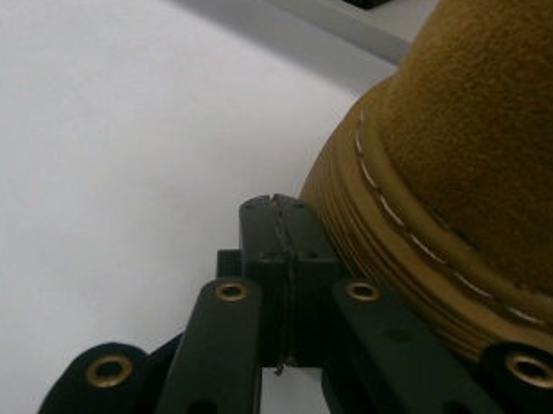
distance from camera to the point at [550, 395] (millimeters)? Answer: 53 mm.
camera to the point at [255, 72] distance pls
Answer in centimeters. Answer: Approximately 18.2 cm.
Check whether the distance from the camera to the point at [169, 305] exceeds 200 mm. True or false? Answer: False.
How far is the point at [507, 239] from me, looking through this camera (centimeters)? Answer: Close to 6.8 cm.
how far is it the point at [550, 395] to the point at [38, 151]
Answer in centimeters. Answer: That's roughly 15.9 cm.
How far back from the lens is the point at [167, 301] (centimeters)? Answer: About 11.4 cm.
